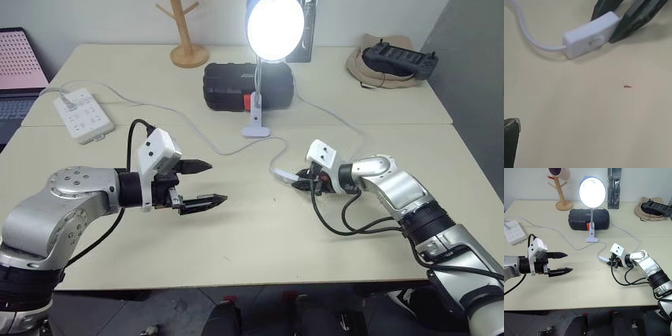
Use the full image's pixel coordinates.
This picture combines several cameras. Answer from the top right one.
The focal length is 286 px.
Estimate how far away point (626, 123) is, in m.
0.225
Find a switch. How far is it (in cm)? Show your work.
Location: (591, 44)
Endpoints: (565, 48), (618, 22)
Size in pixels = sqrt((618 - 565)**2 + (48 - 22)**2) = 59 px
True size ~ 5.5 cm
Depth = focal length * true size / size in pixels = 286 * 5.5 / 59 = 26.7 cm
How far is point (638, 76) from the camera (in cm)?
25.3
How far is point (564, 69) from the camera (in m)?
0.252
